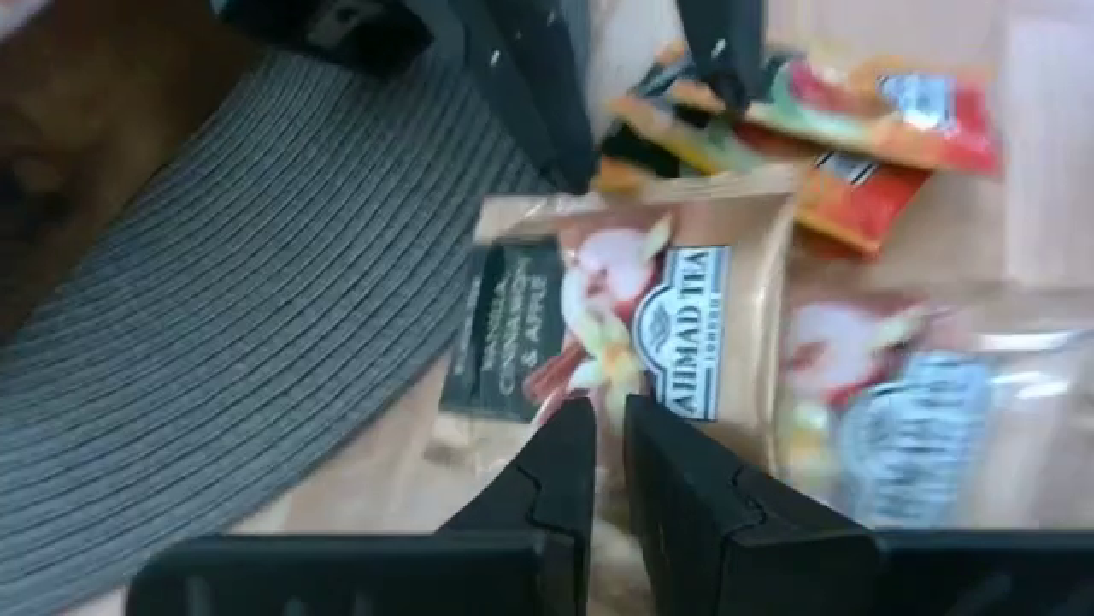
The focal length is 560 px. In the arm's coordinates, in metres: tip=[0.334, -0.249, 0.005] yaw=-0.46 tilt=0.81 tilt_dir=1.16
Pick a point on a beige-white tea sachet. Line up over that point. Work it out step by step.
Beige-white tea sachet: at (633, 315)
Where the gripper would land: (602, 423)
Gap right in the image ~ 0.005 m
Gap up in the image ~ 0.016 m
Image right, in the arm's axes = (cos(yaw), sin(yaw)) = (cos(-0.46), sin(-0.46)) = (0.896, -0.444)
Image up, in the arm's axes = (-sin(yaw), cos(yaw)) = (0.444, 0.896)
Move = gap right * image right + gap up * image up = 0.005 * (0.896, -0.444) + 0.016 * (0.444, 0.896) = (0.012, 0.012) m
Target = tip + move = (0.334, -0.249) + (0.012, 0.012) = (0.346, -0.237) m
Length of the move = sqrt(0.012**2 + 0.012**2) = 0.017 m
Lined up already (within 0.02 m)? 0.017 < 0.02, so yes
